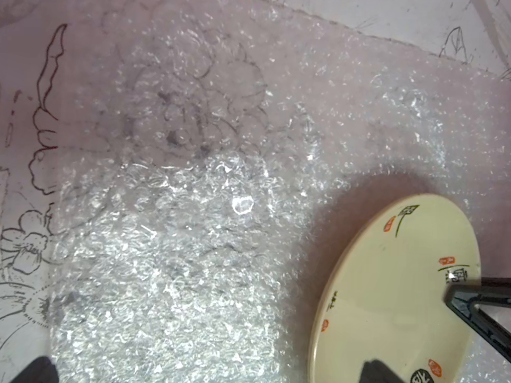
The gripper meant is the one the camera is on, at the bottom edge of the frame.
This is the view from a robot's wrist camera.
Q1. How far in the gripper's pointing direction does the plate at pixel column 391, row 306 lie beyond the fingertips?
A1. about 0.109 m

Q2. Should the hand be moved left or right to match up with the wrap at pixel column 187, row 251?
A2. left

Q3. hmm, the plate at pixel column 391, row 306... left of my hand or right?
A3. right

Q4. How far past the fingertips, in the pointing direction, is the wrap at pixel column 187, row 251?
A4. about 0.075 m

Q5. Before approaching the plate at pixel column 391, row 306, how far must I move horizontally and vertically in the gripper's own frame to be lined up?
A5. 0.115 m to the right; 0.087 m down

